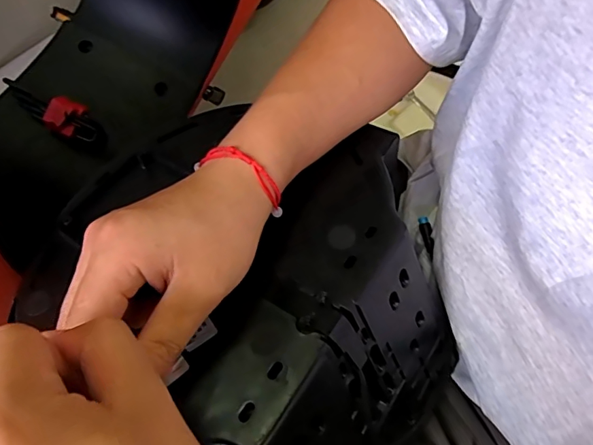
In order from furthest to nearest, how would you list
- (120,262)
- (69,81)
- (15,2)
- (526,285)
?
(15,2)
(69,81)
(526,285)
(120,262)

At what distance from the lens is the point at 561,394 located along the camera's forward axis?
26.5 centimetres

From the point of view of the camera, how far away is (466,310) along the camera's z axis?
0.317 meters

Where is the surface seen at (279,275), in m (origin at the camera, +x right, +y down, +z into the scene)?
(-0.010, 0.030, 0.263)

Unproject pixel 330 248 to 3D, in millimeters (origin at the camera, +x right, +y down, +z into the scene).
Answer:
(19, 15, 271)

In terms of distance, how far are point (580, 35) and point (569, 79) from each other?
0.019 m

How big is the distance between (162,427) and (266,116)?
0.564 feet

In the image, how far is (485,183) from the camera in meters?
0.294

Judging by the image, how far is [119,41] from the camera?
2.449 feet

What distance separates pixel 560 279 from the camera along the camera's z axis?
0.251m

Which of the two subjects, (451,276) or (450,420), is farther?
(450,420)

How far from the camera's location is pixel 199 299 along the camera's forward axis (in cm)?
21.2

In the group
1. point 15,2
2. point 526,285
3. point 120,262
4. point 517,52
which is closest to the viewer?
point 120,262

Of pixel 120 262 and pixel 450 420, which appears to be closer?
pixel 120 262

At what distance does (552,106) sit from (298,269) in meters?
0.151

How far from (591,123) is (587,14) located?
0.047 metres

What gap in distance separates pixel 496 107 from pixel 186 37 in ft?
1.976

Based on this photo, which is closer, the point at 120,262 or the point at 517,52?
the point at 120,262

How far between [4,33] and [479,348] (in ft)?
4.152

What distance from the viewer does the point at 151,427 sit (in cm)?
13.9

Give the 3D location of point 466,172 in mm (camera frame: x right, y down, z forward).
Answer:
(106, -32, 304)

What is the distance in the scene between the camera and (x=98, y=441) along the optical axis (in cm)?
12.2

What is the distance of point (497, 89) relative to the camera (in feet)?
0.868
